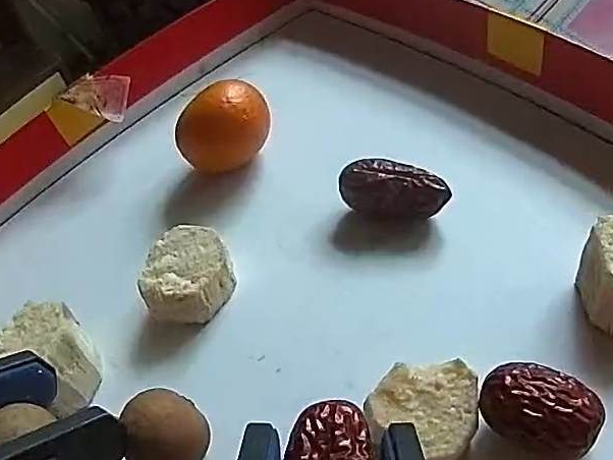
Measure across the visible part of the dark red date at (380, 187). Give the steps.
Physical size ~ 3.2 cm
Opposite edges: (339, 182), (450, 197)
Size in the image = sqrt((450 - 339)**2 + (197 - 182)**2) = 112 px
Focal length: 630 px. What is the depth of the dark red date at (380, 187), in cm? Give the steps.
Depth = focal length * physical size / size in the image = 630 * 3.2 / 112 = 18.0 cm
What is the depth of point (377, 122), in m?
0.215
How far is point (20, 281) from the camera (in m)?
0.216
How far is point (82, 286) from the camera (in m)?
0.204
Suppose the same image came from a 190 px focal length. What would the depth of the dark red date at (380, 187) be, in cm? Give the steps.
Depth = focal length * physical size / size in the image = 190 * 3.2 / 112 = 5.4 cm
